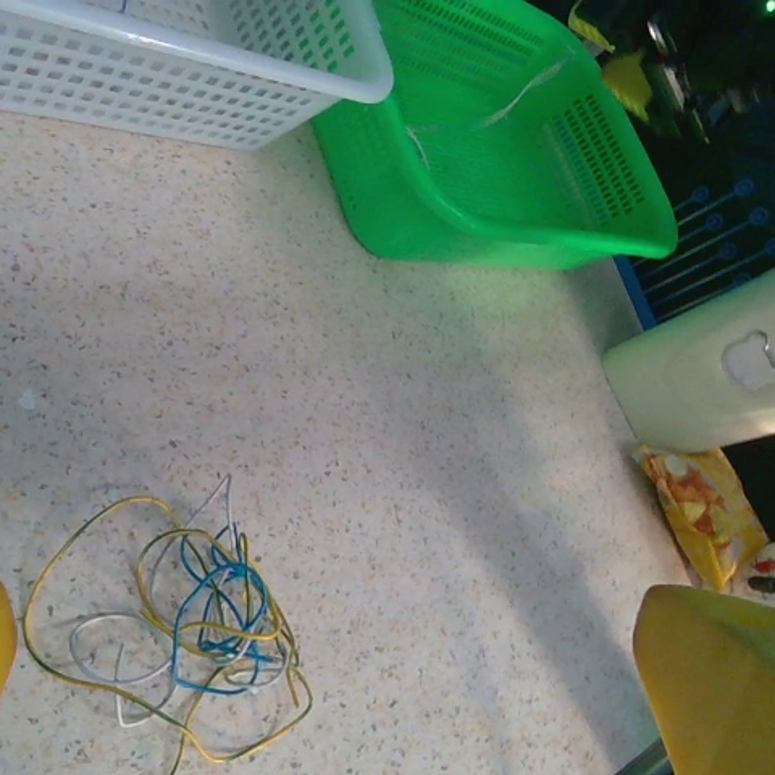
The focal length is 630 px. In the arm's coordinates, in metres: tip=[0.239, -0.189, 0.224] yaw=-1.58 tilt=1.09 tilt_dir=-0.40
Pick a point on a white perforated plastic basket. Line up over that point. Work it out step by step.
White perforated plastic basket: at (228, 73)
Where the gripper would land: (12, 677)
Offset right in the image ≈ 0.024 m
Offset up in the image ≈ 0.283 m
Image right, in the arm's axes = (cos(yaw), sin(yaw)) = (cos(-1.58), sin(-1.58)) = (-0.009, -1.000)
Image up, in the arm's axes = (-sin(yaw), cos(yaw)) = (1.000, -0.009)
Move = offset right × image right + offset up × image up = 0.024 × (-0.009, -1.000) + 0.283 × (1.000, -0.009) = (0.283, -0.027) m
Target = tip + move = (0.239, -0.189) + (0.283, -0.027) = (0.522, -0.216) m
Length of the move = √(0.283² + (-0.027)²) = 0.284 m
Lined up already (within 0.02 m)? 0.284 ≥ 0.02, so no
